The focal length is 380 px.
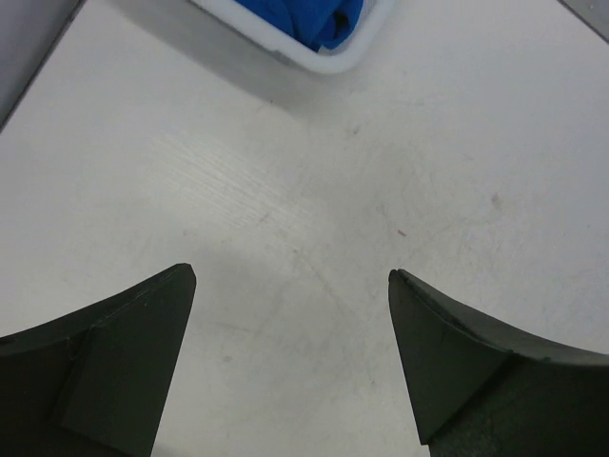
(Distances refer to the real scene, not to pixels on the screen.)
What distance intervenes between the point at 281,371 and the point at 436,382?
1.067 feet

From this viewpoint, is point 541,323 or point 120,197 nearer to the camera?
point 120,197

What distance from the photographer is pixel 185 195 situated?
37.3 centimetres

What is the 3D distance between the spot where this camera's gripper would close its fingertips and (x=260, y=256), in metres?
0.243

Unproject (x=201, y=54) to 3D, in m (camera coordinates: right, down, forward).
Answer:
(-0.102, -0.179, 0.373)

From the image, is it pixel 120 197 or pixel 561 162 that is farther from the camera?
pixel 561 162

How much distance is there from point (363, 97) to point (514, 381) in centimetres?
39.0

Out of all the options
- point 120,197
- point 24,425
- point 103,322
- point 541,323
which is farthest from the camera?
point 541,323

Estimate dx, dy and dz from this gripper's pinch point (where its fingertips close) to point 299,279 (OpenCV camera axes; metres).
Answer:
(0.002, 0.032, 0.249)

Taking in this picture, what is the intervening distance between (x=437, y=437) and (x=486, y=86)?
45.2 cm

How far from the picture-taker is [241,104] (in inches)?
15.05

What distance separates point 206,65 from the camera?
374mm

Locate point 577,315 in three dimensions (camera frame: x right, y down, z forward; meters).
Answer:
(0.352, 0.106, 0.474)

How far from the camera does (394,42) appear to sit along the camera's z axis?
41.5 centimetres

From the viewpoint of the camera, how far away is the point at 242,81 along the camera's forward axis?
38.2 cm

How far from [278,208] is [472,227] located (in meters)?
0.231

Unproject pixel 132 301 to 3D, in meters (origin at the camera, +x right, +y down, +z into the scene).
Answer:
(-0.046, 0.019, 0.101)

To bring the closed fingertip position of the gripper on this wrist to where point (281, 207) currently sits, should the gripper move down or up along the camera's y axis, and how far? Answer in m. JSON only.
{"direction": "up", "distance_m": 0.044}

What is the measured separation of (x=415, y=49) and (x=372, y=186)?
164 mm

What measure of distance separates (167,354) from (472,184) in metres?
0.410

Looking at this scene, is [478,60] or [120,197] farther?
[478,60]

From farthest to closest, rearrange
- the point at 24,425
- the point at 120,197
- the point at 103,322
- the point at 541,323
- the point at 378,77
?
the point at 541,323
the point at 378,77
the point at 120,197
the point at 103,322
the point at 24,425

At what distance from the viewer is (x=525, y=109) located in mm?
452

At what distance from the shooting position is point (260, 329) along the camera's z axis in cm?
39.1

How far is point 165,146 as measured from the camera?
36.8cm

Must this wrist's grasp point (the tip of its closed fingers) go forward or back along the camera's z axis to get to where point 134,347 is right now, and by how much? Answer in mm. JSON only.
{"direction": "back", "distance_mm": 50}

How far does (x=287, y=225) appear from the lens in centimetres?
39.5
